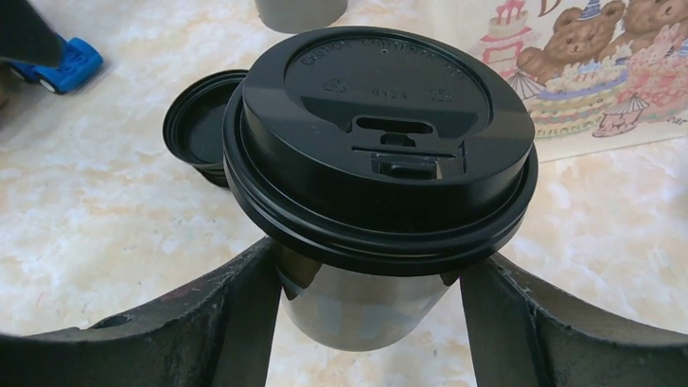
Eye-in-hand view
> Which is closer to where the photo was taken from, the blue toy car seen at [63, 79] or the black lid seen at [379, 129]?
The black lid.
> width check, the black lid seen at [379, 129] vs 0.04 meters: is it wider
Yes.
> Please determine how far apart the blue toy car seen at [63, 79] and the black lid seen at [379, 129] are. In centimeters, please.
46.0 centimeters.
